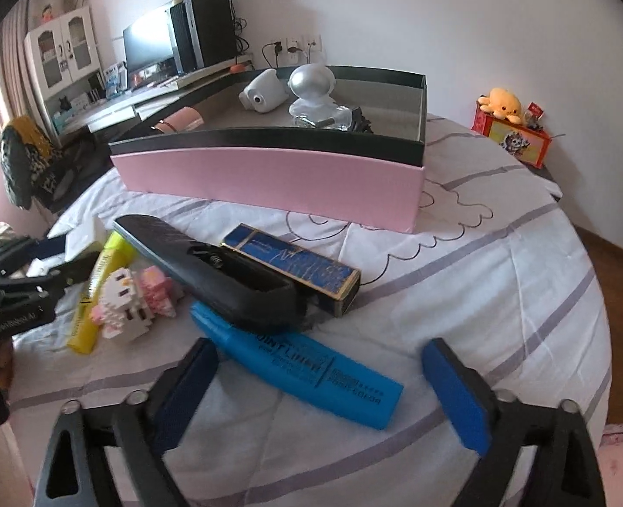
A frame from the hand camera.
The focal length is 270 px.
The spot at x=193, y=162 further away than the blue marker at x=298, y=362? Yes
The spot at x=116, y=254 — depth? Around 14.7 cm
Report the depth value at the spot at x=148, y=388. Around 9.9 cm
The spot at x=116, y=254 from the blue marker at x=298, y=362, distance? Around 14.3 cm
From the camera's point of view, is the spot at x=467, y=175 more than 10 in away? No
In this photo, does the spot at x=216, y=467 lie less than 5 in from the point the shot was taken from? Yes
